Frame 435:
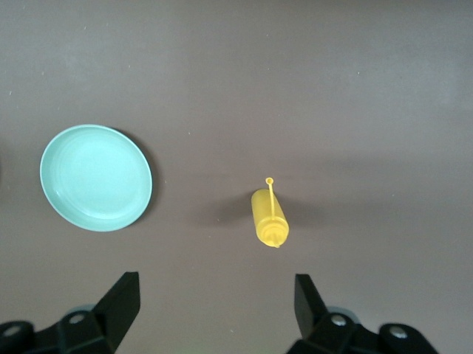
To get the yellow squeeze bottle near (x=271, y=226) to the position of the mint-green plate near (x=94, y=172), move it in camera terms 31.5 cm to the left, 7.9 cm up and 12.0 cm forward.
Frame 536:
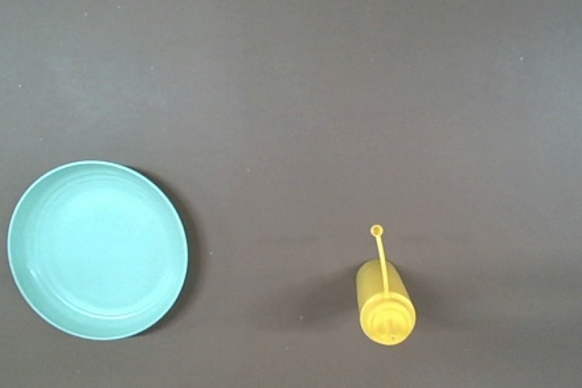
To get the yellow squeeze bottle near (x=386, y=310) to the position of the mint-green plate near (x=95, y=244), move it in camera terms 31.1 cm to the left, 4.9 cm up and 14.5 cm forward.
